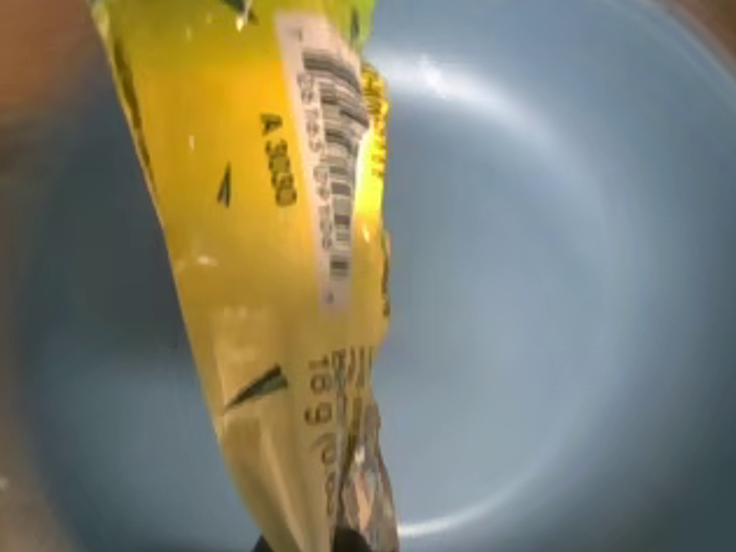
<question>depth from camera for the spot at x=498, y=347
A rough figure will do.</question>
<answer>Around 23 centimeters</answer>
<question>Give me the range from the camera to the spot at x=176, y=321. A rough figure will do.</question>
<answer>Around 21 centimeters</answer>
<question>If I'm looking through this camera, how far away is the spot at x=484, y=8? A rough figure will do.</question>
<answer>Around 22 centimeters</answer>
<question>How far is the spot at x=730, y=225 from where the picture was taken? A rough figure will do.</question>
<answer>Around 20 centimeters</answer>
